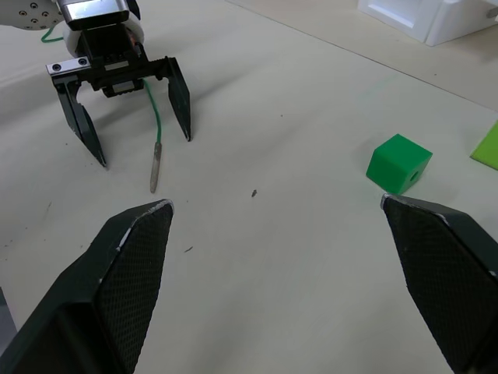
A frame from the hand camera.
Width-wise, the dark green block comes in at 4.0 centimeters.
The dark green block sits 21.5 centimeters from the camera.
